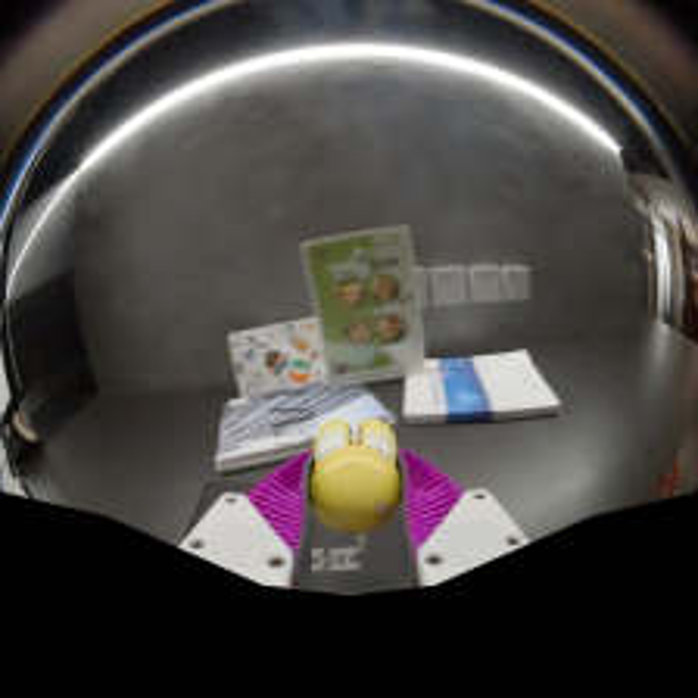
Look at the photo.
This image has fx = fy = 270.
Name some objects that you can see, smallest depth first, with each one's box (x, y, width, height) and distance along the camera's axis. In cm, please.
- striped book: [215, 383, 181, 91]; 44.9 cm
- blue and white book: [402, 349, 159, 75]; 46.5 cm
- green photo frame: [302, 227, 122, 156]; 52.7 cm
- white wall socket: [502, 265, 28, 37]; 60.0 cm
- white wall socket: [414, 268, 16, 40]; 60.0 cm
- white wall socket: [471, 265, 31, 37]; 60.1 cm
- white patterned card: [227, 318, 100, 78]; 60.3 cm
- white wall socket: [430, 265, 37, 40]; 60.4 cm

